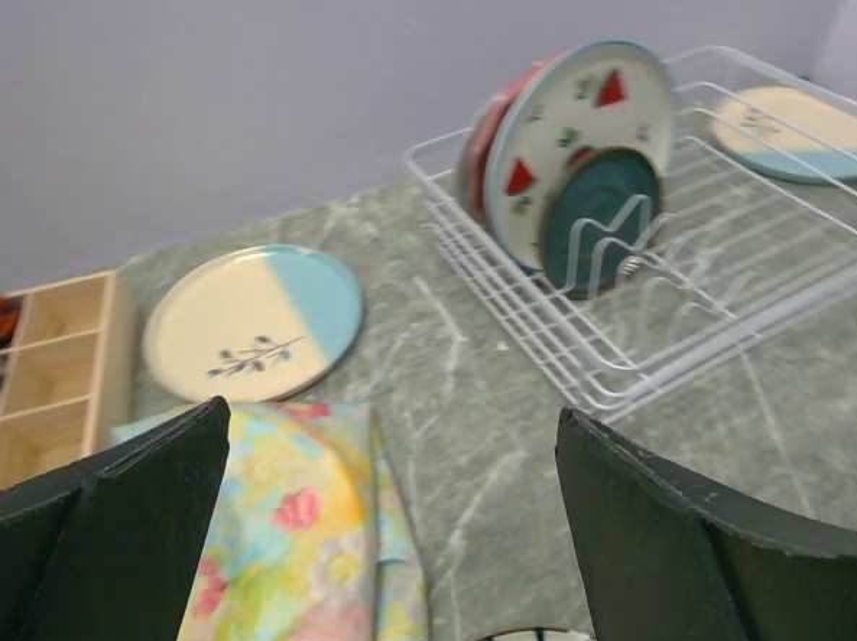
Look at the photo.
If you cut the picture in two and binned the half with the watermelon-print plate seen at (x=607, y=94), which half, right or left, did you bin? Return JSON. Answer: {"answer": "right"}
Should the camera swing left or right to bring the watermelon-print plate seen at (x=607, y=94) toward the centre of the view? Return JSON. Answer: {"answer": "right"}
